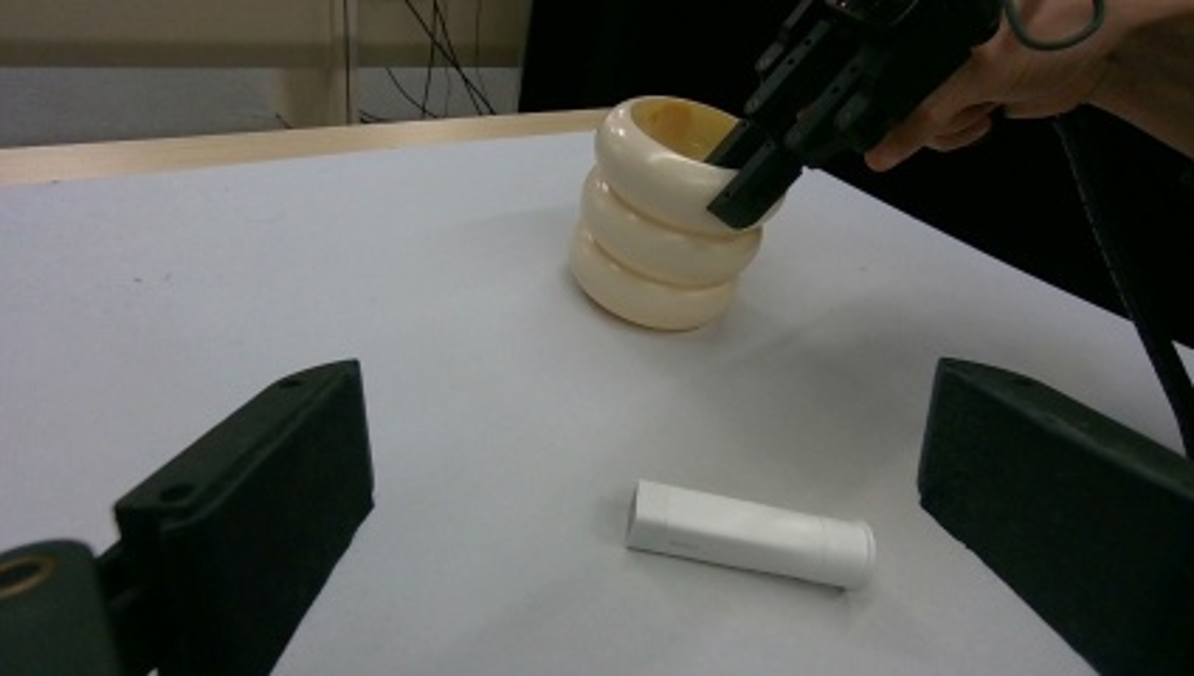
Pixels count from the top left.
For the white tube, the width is 2.5 centimeters.
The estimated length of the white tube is 9.0 centimeters.
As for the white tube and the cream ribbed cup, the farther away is the cream ribbed cup.
